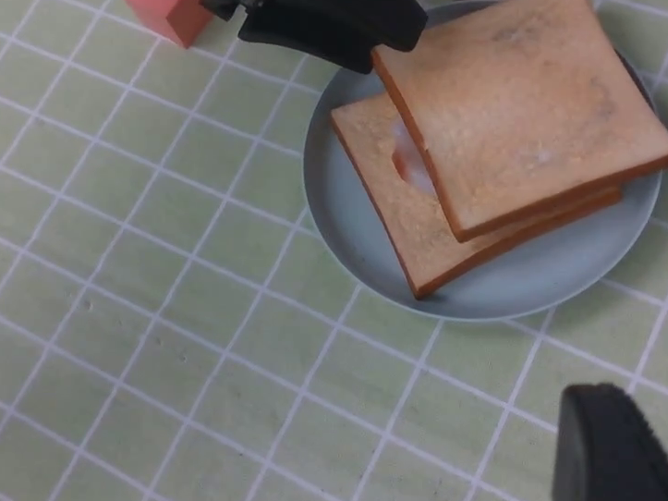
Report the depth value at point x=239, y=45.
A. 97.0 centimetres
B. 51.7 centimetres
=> B. 51.7 centimetres
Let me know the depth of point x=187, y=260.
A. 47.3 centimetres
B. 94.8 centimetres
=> A. 47.3 centimetres
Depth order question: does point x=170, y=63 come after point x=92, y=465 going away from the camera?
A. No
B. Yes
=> B. Yes
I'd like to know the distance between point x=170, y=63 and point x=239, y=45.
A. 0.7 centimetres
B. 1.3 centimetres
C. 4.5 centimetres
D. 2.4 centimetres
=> C. 4.5 centimetres
